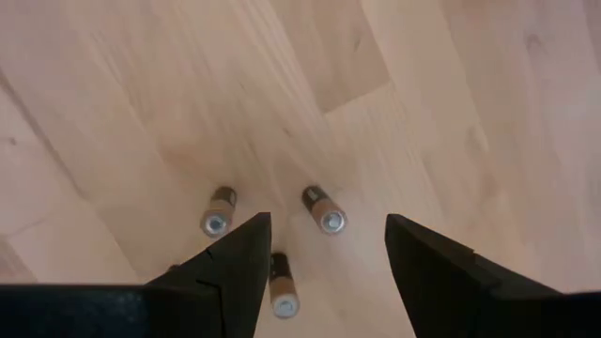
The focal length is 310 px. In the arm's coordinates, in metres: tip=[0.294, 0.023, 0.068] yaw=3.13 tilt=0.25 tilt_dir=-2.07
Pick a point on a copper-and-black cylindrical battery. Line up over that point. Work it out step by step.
Copper-and-black cylindrical battery: at (329, 215)
Spot straight below the gripper: (305, 184)
Error right in the image ≈ 0.005 m
Error up in the image ≈ -0.006 m
Image right, in the arm's axes = (cos(yaw), sin(yaw)) = (cos(3.13), sin(3.13)) = (-1.000, 0.012)
Image up, in the arm's axes = (-sin(yaw), cos(yaw)) = (-0.012, -1.000)
Move = error right * image right + error up * image up = 0.005 * (-1.000, 0.012) + (-0.006) * (-0.012, -1.000) = (-0.005, 0.006) m
New position = tip + move = (0.294, 0.023) + (-0.005, 0.006) = (0.289, 0.029) m
Length of the move = sqrt((-0.005)^2 + 0.006^2) = 0.008 m
Lined up to begin with (within 0.02 m)? 0.008 < 0.02, so yes
